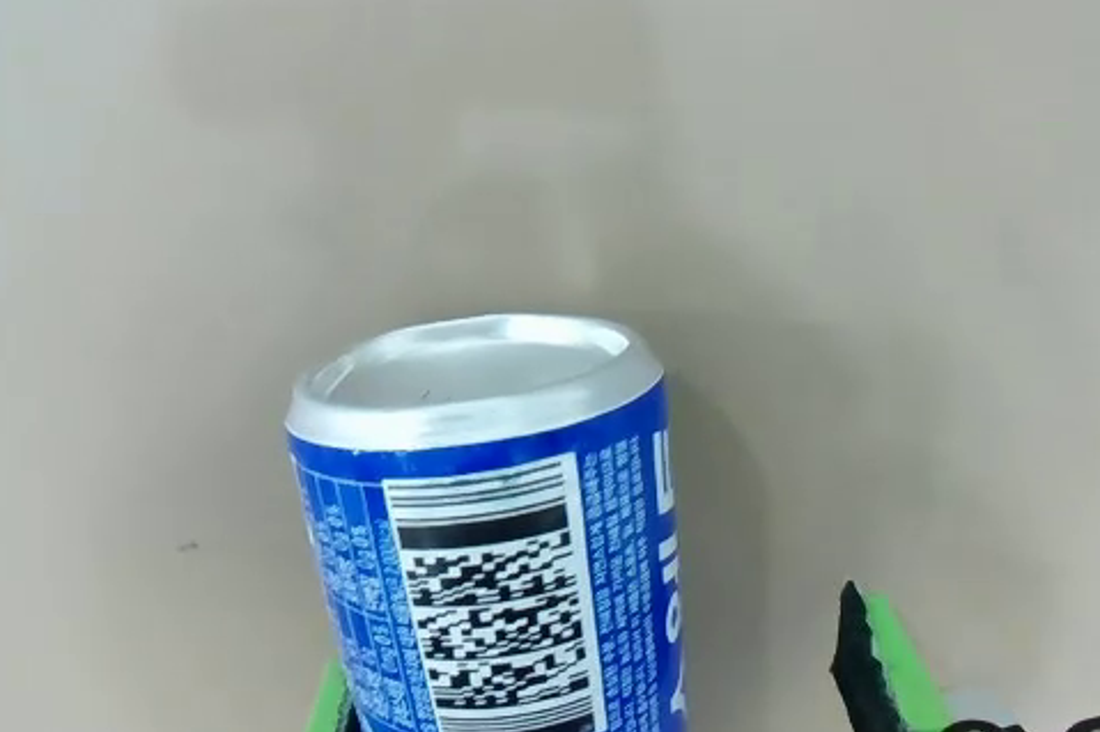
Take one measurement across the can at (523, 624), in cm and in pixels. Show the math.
Physical size: about 4.6 cm
Endpoints: (342, 652), (678, 601)
Size in pixels = sqrt((678 - 342)^2 + (652 - 601)^2) = 340 px
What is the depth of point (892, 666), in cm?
11.2
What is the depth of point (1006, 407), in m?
0.147
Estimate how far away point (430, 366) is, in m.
0.108
